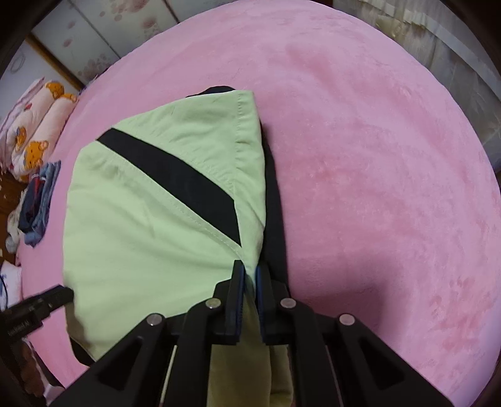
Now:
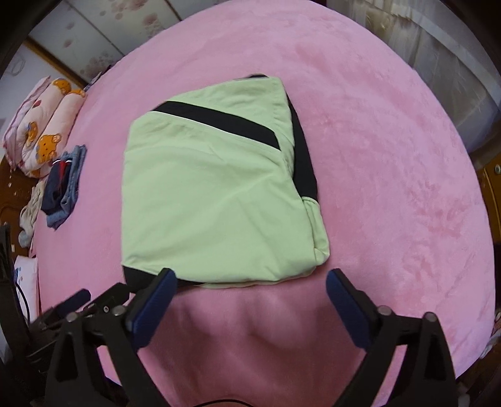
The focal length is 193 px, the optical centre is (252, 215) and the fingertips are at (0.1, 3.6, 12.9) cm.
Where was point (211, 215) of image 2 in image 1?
[137, 318]
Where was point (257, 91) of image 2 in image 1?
[214, 116]
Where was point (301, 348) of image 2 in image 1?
out of view
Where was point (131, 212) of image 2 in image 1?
[69, 277]
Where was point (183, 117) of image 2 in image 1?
[120, 154]
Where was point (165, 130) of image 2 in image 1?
[101, 169]
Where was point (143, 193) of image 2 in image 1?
[77, 258]
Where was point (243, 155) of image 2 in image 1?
[181, 236]
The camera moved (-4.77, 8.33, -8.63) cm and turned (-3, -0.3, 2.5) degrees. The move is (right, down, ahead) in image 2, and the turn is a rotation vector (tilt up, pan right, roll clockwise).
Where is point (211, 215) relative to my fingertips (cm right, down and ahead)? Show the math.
Match in image 1: (137, 318)
Lens distortion: too large to triangulate
Depth by eye ≈ 21.2 cm
Right of the camera = (x − centre x) × depth / focal length = (211 − 252) × 21.2 / 193 = -4.5 cm
Down from the camera = (y − centre y) × depth / focal length = (215 − 215) × 21.2 / 193 = 0.0 cm
From the fingertips = (right, down, depth) − fingertips = (-4.5, 0.0, 21.2) − (0.1, 3.6, 12.9) = (-4.6, -3.6, 8.3) cm
Would the fingertips close on that exact spot? no
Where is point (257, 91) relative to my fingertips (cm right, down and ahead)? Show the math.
Match in image 1: (214, 116)
Lens distortion: too large to triangulate
Depth by eye ≈ 24.1 cm
Right of the camera ≈ 0.7 cm
Down from the camera ≈ -18.4 cm
From the fingertips = (right, down, depth) − fingertips = (0.7, -18.4, 24.1) − (0.1, 3.6, 12.9) = (0.6, -22.0, 11.2) cm
Would the fingertips close on that exact spot? no
